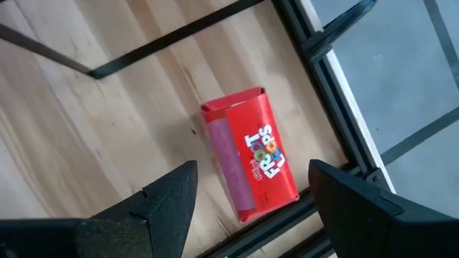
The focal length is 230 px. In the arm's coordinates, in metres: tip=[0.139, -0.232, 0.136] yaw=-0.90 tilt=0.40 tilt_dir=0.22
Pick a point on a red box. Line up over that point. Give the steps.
Red box: pixel (244, 137)
Spot straight below the gripper: (244, 162)
Gap right in the picture: about 0.001 m
Gap up in the picture: about 0.014 m
Picture right, in the arm's axes = (cos(yaw), sin(yaw)) = (cos(-0.90), sin(-0.90)) = (0.622, -0.783)
Picture up, in the arm's axes = (-sin(yaw), cos(yaw)) = (0.783, 0.622)
Move = gap right * picture right + gap up * picture up = 0.001 * (0.622, -0.783) + 0.014 * (0.783, 0.622) = (0.012, 0.008) m
New position = tip + move = (0.139, -0.232) + (0.012, 0.008) = (0.151, -0.224) m
Distance to move = sqrt(0.012^2 + 0.008^2) = 0.014 m
Lined up to begin with (within 0.02 m)? 0.014 < 0.02, so yes
